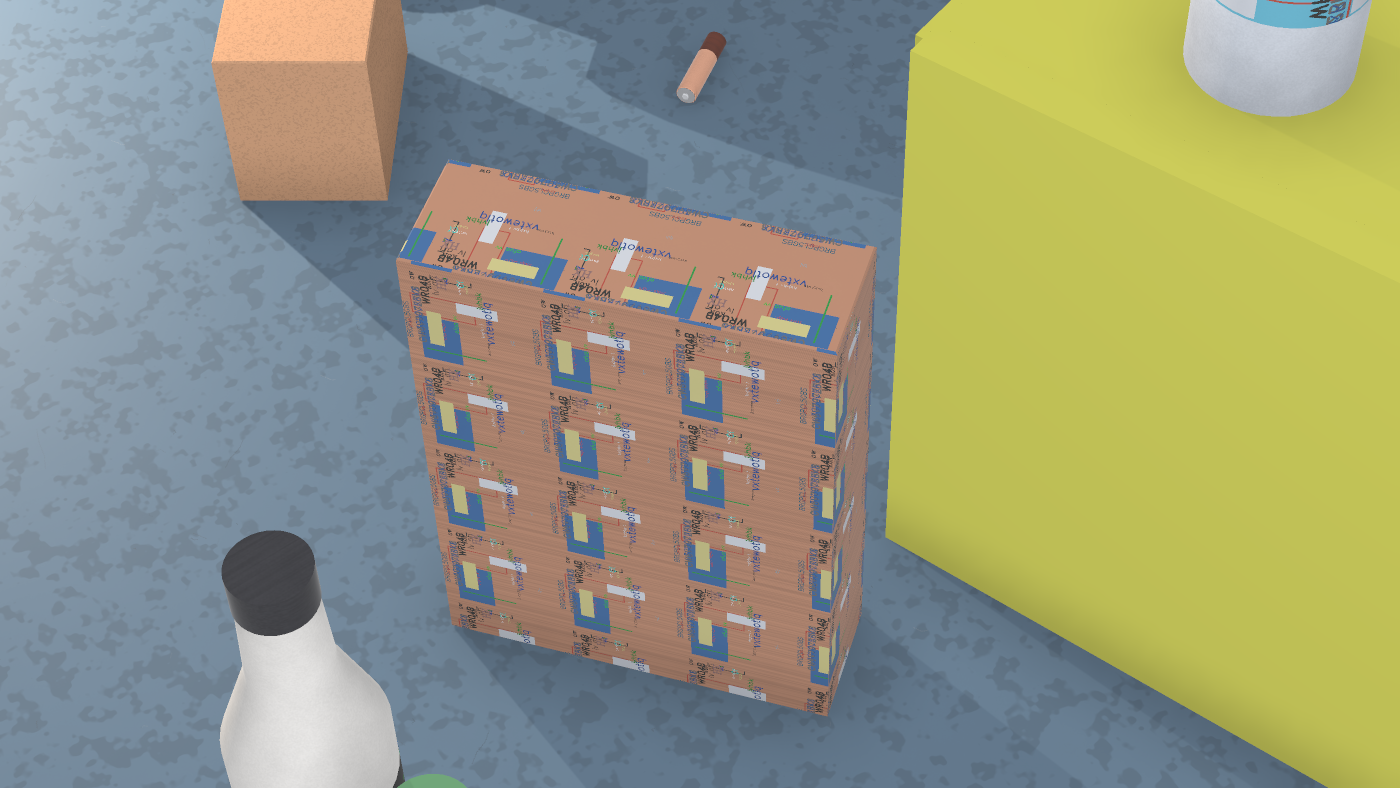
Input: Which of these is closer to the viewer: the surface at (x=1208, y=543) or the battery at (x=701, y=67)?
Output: the surface at (x=1208, y=543)
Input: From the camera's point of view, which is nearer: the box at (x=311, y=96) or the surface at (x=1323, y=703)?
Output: the surface at (x=1323, y=703)
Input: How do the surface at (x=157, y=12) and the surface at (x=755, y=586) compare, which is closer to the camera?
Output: the surface at (x=755, y=586)
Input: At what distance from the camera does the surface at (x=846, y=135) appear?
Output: 131.9 cm
